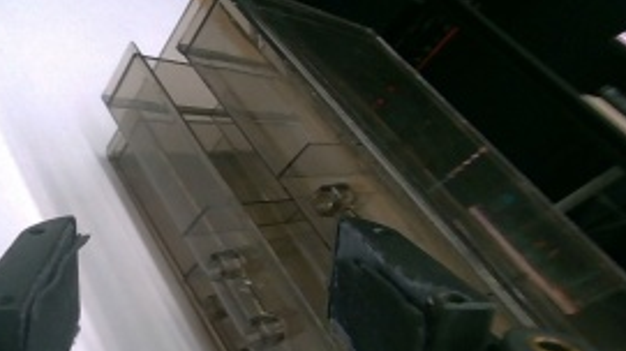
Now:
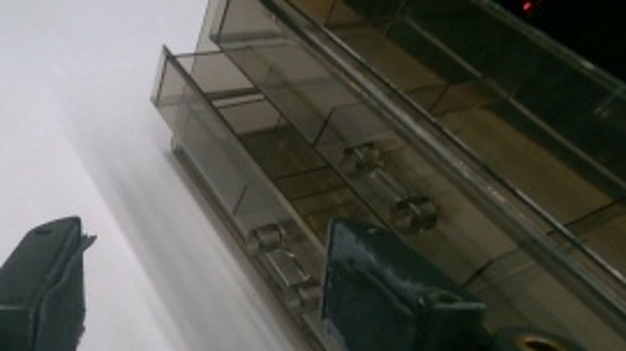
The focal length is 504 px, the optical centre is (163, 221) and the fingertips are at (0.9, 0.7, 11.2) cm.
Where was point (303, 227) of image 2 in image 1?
[272, 254]
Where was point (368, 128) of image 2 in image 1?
[339, 169]
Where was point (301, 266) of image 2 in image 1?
[260, 298]
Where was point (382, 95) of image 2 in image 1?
[364, 140]
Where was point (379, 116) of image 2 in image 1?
[357, 159]
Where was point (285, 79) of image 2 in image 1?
[246, 109]
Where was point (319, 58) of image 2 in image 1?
[301, 92]
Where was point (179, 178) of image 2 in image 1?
[111, 186]
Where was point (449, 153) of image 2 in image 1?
[423, 207]
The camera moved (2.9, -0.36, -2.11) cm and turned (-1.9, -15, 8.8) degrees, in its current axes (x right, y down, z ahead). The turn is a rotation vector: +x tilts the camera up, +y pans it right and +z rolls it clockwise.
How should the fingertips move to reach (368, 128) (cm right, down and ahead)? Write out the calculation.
Same point in image 1: (339, 169)
Lens distortion: small
Corrected for the turn = (339, 169) rotated by (1.9, 15, -8.8) degrees = (493, 102)
Disparity in x = 493 - 368 = 125 px
Pixels from centre = 493 - 163 = 330 px
Depth = (focal length × move right - pixels from centre × move ahead) / disparity = (504 × 2.9 - 330 × (-2.11)) / 125 = (1461.6 - (-696.3)) / 125 = 2157.9 / 125 = 17.3 cm
Right of the camera = (x - centre x) × depth / focal length = (368 - 163) × 17.3 / 504 = 7.0 cm
Down from the camera = (y - centre y) × depth / focal length = (128 - 221) × 17.3 / 504 = -3.2 cm
Offset = (right, down, depth) - fingertips = (7.0, -3.2, 17.3) - (0.9, 0.7, 11.2) = (6.1, -3.9, 6.1) cm
Would the fingertips close on that exact spot? no
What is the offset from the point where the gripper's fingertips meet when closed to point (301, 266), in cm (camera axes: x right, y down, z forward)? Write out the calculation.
Same point in image 1: (260, 298)
Lens distortion: small
Corrected for the turn = (260, 298) rotated by (1.9, 15, -8.8) degrees = (417, 259)
Disparity in x = 417 - 301 = 116 px
Pixels from centre = 417 - 163 = 254 px
Depth = (focal length × move right - pixels from centre × move ahead) / disparity = (504 × 2.9 - 254 × (-2.11)) / 116 = (1461.6 - (-535.94)) / 116 = 1997.54 / 116 = 17.2 cm
Right of the camera = (x - centre x) × depth / focal length = (301 - 163) × 17.2 / 504 = 4.7 cm
Down from the camera = (y - centre y) × depth / focal length = (266 - 221) × 17.2 / 504 = 1.5 cm
Offset = (right, down, depth) - fingertips = (4.7, 1.5, 17.2) - (0.9, 0.7, 11.2) = (3.8, 0.8, 6.0) cm
Would the fingertips close on that exact spot? no
